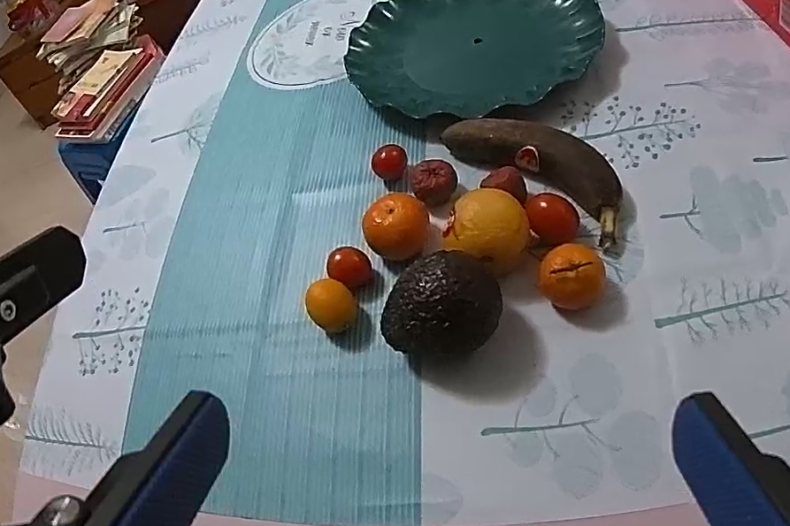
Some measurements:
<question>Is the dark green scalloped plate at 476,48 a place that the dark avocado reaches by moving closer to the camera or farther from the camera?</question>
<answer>Farther.</answer>
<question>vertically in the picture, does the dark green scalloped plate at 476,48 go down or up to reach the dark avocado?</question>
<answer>Down.</answer>
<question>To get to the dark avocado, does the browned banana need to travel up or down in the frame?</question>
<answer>Down.</answer>
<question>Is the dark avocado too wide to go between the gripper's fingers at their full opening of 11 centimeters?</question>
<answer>No.</answer>
